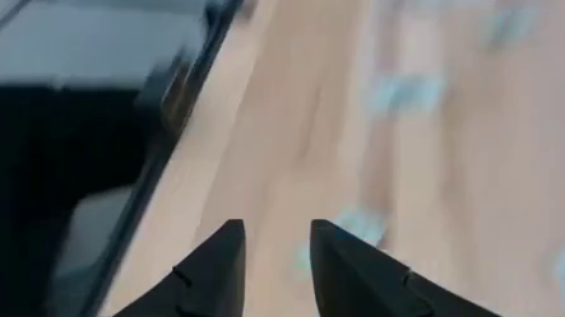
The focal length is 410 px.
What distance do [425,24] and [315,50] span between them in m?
0.122

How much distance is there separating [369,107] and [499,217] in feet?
0.448

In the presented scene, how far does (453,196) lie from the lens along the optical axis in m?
0.324

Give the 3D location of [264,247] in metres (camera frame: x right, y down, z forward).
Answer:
(-0.014, 0.064, 0.298)

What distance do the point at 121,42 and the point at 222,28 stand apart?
1.505 meters

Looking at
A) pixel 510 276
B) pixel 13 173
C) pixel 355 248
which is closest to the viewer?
pixel 355 248

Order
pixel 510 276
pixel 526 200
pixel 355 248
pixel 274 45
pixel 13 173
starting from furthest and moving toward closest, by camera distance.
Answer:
pixel 13 173, pixel 274 45, pixel 526 200, pixel 510 276, pixel 355 248

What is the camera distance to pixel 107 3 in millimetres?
1977

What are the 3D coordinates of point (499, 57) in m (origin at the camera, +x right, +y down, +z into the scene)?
(0.206, -0.097, 0.422)

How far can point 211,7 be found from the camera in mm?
484

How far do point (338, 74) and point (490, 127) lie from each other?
139 mm

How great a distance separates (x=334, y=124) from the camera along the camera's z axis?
0.371m

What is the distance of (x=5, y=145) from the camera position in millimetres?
581

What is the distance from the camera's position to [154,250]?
0.971 ft

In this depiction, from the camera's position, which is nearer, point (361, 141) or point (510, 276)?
point (510, 276)

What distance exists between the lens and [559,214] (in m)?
0.314

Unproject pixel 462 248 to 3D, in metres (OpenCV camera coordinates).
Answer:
(0.122, 0.062, 0.298)

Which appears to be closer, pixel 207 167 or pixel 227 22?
pixel 207 167

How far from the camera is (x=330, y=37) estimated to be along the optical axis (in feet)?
1.476

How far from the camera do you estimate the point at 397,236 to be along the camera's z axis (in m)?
0.304

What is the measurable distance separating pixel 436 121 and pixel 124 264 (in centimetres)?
28.2

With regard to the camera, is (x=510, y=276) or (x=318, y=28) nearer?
(x=510, y=276)

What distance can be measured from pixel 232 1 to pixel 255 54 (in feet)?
0.323
